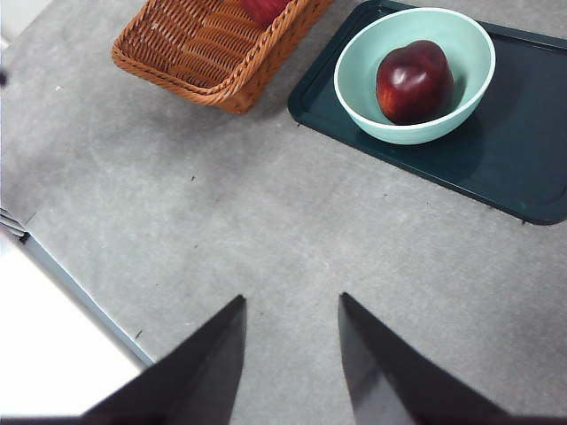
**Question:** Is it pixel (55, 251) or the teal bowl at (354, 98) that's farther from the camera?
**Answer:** Pixel (55, 251).

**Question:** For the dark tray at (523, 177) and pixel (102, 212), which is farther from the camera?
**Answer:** Pixel (102, 212).

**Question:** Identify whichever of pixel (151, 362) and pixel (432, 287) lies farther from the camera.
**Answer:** Pixel (151, 362).

